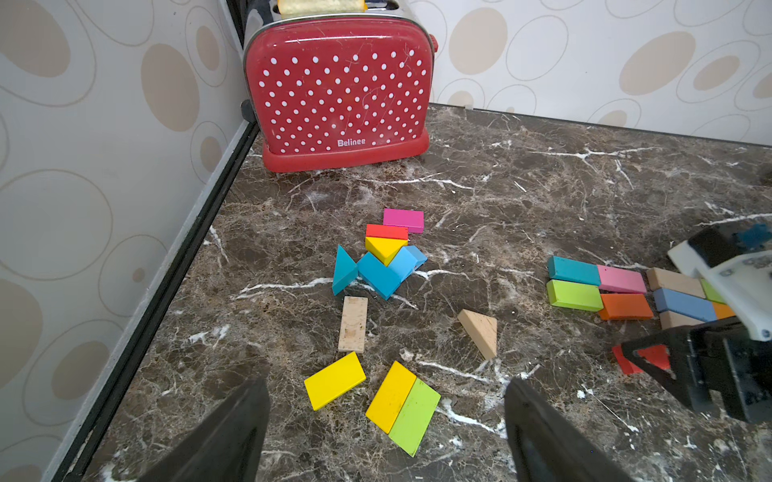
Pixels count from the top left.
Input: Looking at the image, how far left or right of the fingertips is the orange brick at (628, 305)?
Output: For the fingers to line up with the orange brick at (628, 305), the hand should shift 317 mm to the right.
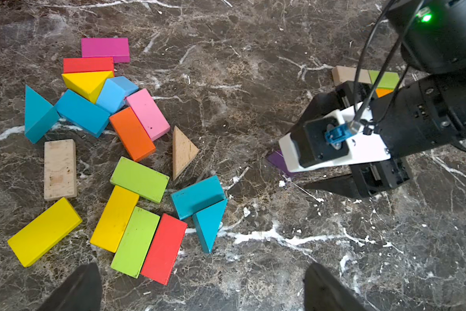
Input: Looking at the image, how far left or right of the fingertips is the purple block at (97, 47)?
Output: For the fingers to line up with the purple block at (97, 47), the hand should shift 135 mm to the left.
